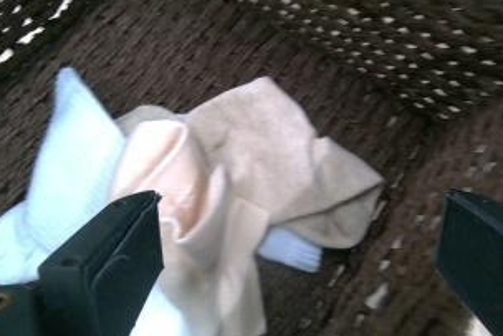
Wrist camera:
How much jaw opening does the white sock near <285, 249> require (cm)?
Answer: 1.7 cm
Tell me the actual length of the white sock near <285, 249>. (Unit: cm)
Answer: 3.4 cm
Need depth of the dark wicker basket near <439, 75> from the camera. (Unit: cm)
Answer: 20.0 cm
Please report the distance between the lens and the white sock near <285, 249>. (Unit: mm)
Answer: 206 mm
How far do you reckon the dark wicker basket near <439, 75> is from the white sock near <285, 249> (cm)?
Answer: 13.1 cm
